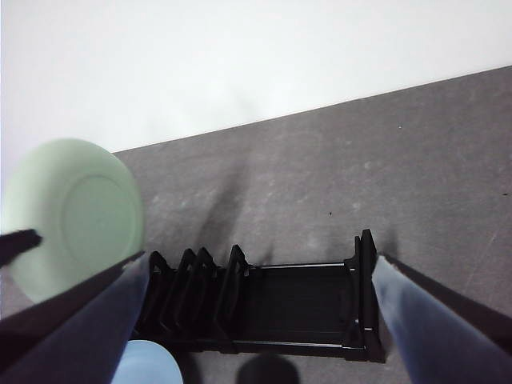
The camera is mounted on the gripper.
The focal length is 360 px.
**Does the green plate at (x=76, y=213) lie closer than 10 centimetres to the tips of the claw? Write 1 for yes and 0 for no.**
0

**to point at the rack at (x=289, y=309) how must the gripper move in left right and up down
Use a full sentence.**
The move is 3.5 centimetres to the right and 23.3 centimetres down.

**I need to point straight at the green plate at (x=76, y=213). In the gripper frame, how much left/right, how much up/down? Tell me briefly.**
Move 19.9 centimetres to the left and 9.1 centimetres down.

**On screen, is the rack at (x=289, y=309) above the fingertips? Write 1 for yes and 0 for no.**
0.

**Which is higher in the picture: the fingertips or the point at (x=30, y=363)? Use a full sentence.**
In the picture, the fingertips appear higher than the point at (x=30, y=363).

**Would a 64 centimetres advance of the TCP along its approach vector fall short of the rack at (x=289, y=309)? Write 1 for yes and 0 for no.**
0

